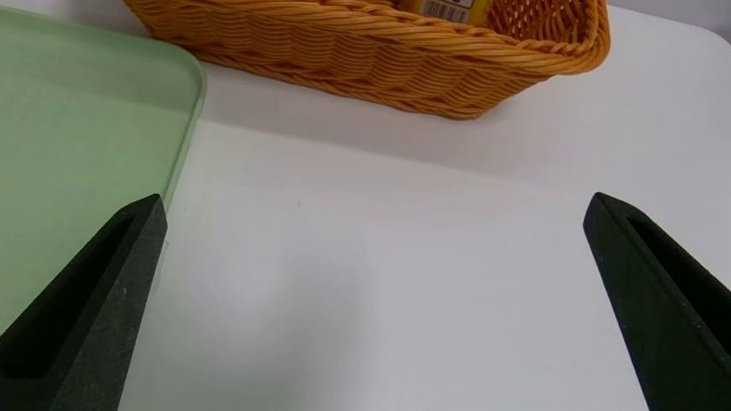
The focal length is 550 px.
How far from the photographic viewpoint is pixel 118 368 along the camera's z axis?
8.7 centimetres

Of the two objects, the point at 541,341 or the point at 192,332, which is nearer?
the point at 192,332

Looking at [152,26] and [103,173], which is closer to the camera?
[103,173]

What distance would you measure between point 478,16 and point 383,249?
0.566 ft

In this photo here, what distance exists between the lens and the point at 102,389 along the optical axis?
0.263 feet

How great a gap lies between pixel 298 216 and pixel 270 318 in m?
0.062

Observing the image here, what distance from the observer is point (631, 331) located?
10.3cm

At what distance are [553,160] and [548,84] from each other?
0.071m

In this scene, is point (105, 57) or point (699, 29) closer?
point (105, 57)

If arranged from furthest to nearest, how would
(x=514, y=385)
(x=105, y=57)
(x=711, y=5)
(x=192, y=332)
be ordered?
(x=711, y=5) → (x=105, y=57) → (x=514, y=385) → (x=192, y=332)

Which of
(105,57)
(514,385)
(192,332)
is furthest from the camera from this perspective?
(105,57)

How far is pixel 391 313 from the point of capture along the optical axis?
28.6 centimetres

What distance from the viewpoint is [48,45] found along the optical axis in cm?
32.6

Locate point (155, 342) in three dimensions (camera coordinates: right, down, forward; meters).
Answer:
(-0.100, 0.065, 0.250)

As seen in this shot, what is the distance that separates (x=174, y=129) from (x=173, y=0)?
0.071m

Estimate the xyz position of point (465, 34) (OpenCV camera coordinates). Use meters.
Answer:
(0.049, -0.085, 0.284)

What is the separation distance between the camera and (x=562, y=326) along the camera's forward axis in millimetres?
305

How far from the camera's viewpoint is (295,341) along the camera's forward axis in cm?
26.6

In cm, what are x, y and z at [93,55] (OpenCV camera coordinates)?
(-16.7, -9.2, 33.0)

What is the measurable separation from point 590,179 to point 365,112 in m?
0.153

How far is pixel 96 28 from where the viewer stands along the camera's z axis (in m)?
0.330

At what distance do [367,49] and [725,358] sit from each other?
0.258 metres

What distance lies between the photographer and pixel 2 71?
12.18 inches
